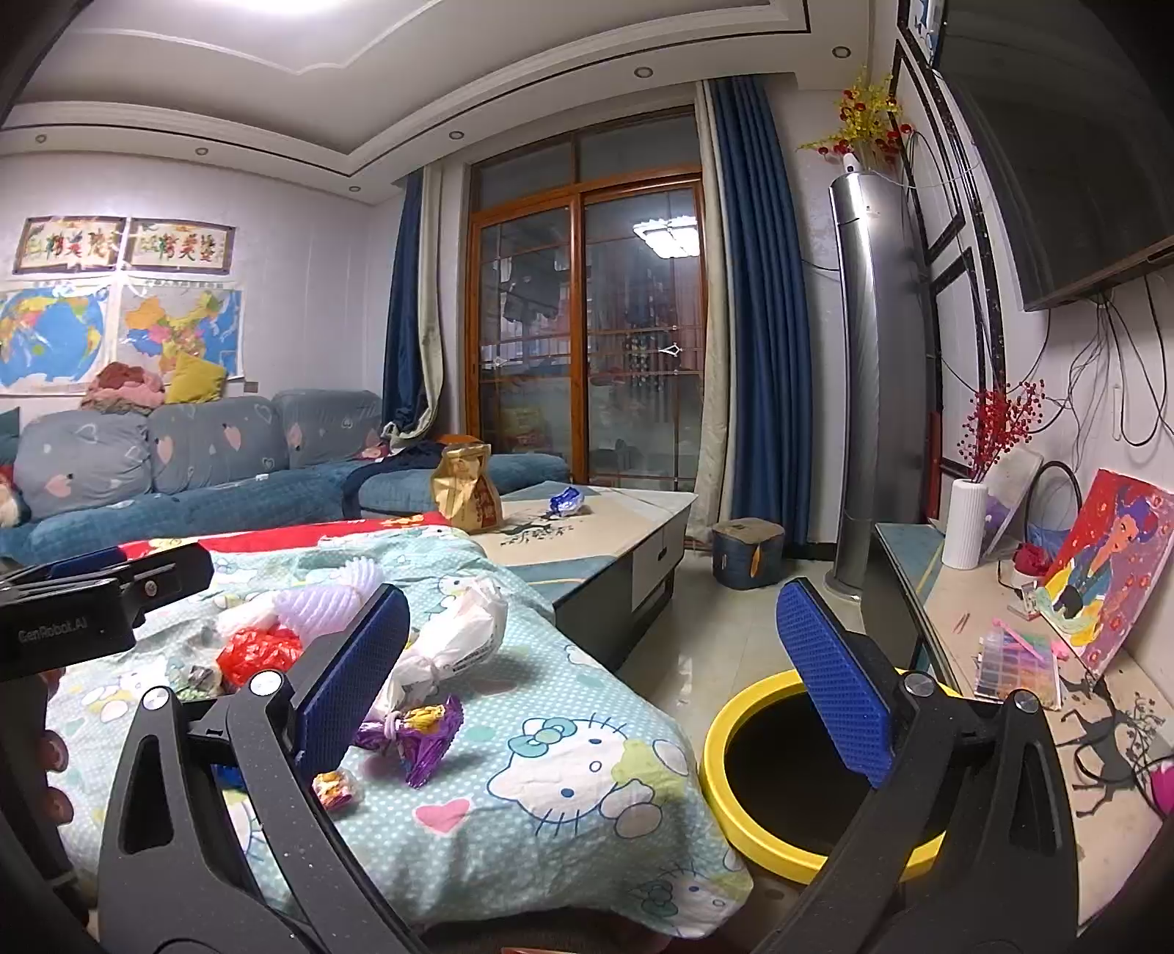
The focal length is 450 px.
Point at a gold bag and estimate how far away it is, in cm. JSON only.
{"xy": [467, 498], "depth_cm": 122.2}
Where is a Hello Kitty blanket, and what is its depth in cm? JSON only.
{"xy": [564, 796], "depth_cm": 20.9}
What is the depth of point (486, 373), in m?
3.105
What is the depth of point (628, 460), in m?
2.745
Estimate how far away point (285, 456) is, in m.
2.484
